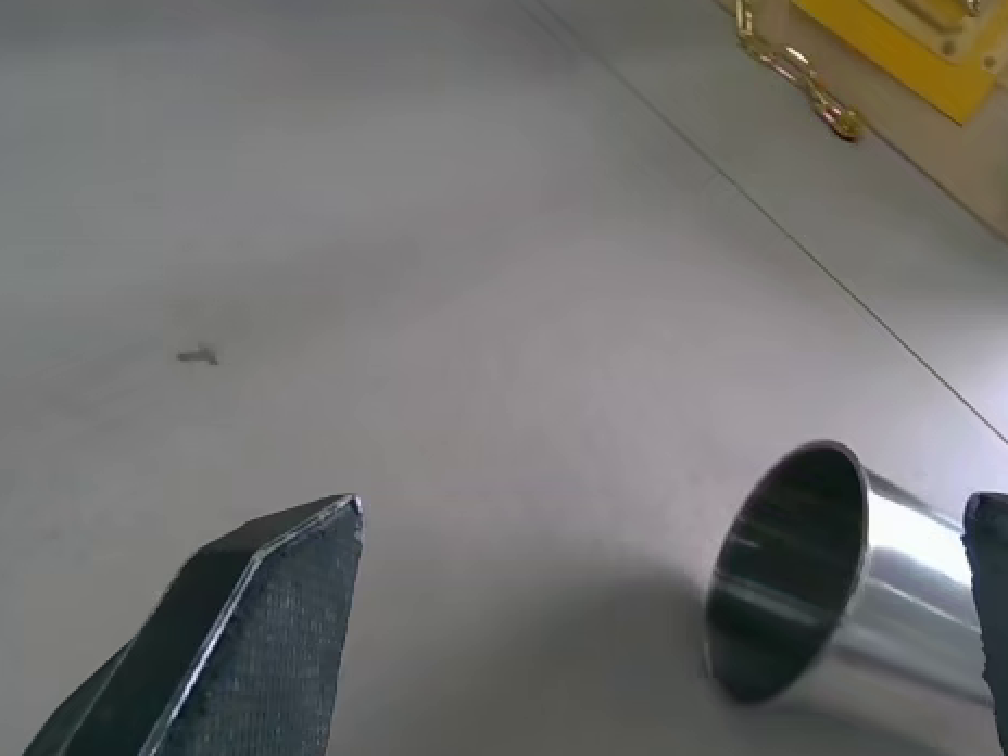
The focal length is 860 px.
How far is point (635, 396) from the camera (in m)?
0.236
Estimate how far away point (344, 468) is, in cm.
19.0
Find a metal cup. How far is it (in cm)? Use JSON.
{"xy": [850, 605], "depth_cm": 15.8}
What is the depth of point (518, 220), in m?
0.261
